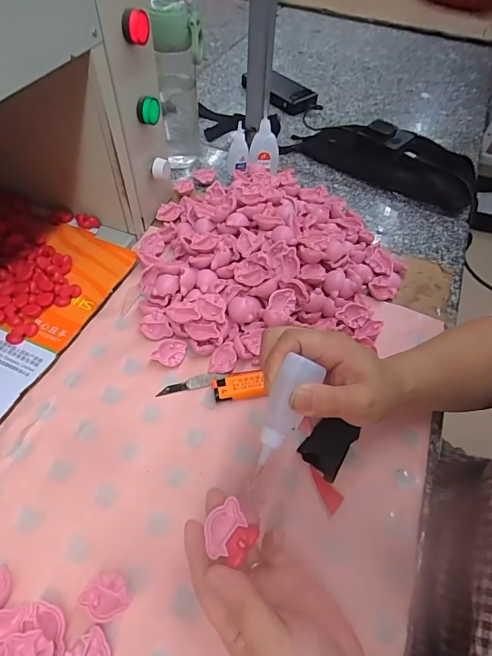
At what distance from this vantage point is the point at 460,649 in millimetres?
301

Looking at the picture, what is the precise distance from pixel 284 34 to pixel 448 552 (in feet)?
3.416

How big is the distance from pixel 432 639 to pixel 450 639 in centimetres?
2.1

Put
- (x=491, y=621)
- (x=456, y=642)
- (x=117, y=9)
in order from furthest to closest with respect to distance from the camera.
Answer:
(x=117, y=9) > (x=456, y=642) > (x=491, y=621)

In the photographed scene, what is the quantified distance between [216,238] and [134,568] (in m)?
0.341

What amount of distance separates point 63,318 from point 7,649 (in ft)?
0.913

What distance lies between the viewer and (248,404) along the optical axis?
0.389m

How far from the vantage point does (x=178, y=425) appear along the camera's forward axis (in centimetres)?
37.5

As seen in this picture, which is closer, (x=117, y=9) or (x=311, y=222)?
(x=117, y=9)

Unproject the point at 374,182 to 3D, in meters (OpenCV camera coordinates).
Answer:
(0.202, -0.229, 0.629)

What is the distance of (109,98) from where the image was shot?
0.388 meters

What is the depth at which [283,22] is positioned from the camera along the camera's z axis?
3.066ft

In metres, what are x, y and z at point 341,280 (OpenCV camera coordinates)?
(0.106, -0.053, 0.445)

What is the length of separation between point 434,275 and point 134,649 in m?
0.487

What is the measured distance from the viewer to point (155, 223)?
1.753 feet

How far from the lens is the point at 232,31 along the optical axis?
914 millimetres

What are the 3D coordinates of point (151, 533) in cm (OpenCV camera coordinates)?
(-7.6, 16.5, 32.0)

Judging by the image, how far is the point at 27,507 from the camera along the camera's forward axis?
1.050 ft

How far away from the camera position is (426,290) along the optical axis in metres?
0.489

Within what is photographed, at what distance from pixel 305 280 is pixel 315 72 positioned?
2.058 feet

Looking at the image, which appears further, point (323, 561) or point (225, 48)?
point (225, 48)

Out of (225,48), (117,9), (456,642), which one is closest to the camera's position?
(456,642)
